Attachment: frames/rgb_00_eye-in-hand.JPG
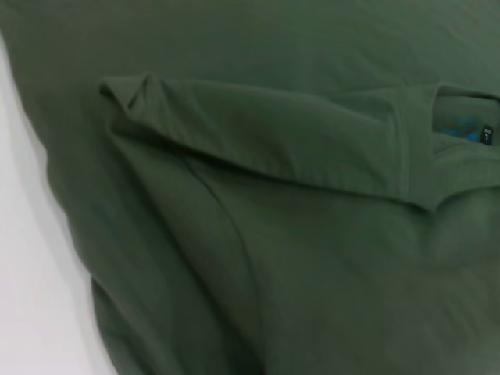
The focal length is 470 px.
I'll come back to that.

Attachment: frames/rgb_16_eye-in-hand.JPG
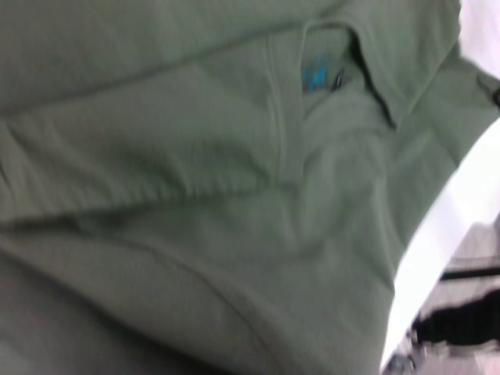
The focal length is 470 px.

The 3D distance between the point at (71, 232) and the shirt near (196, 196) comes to 68 millimetres.
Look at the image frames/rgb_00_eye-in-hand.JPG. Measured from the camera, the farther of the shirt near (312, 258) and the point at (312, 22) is the point at (312, 22).
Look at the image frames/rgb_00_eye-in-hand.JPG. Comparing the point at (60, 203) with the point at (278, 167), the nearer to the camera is the point at (60, 203).
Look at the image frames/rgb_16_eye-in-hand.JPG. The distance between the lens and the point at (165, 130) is 236 millimetres.
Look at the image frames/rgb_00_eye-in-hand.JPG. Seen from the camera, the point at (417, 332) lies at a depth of 246 millimetres.
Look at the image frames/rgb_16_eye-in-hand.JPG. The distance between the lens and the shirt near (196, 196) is 252 millimetres.
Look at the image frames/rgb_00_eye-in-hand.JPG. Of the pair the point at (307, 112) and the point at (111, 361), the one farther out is the point at (307, 112).
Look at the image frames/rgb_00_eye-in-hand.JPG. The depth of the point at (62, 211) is 219 millimetres.
